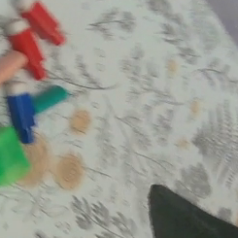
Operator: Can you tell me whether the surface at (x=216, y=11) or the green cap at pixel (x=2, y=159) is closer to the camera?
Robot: green cap at pixel (x=2, y=159)
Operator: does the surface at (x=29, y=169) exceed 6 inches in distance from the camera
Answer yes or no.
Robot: Yes.
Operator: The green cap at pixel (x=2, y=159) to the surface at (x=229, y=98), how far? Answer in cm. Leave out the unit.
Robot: 32.6
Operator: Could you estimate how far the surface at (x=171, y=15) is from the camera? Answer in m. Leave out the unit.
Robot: 0.382
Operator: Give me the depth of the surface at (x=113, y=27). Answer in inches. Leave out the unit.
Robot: 12.5
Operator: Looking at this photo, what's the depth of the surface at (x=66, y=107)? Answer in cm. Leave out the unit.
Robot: 28.0
